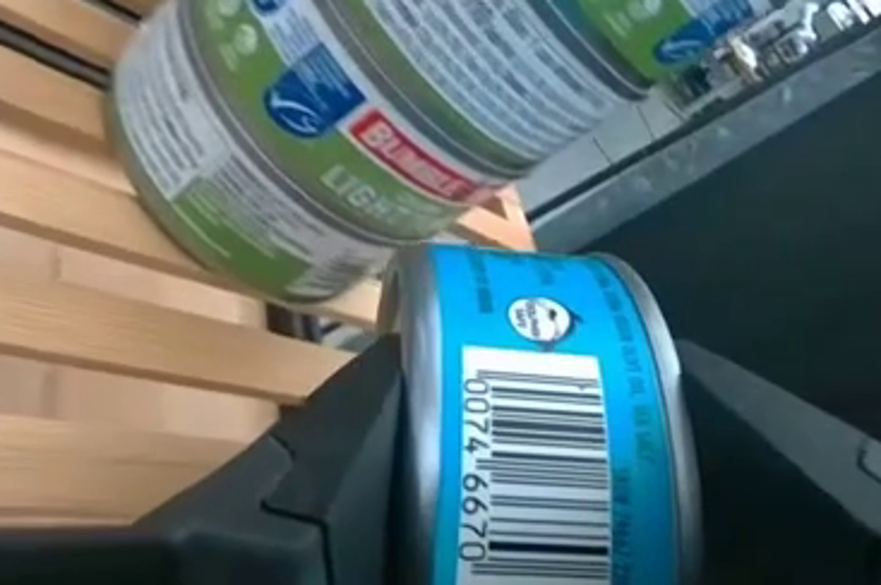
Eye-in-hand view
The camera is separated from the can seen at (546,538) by 8 centimetres.
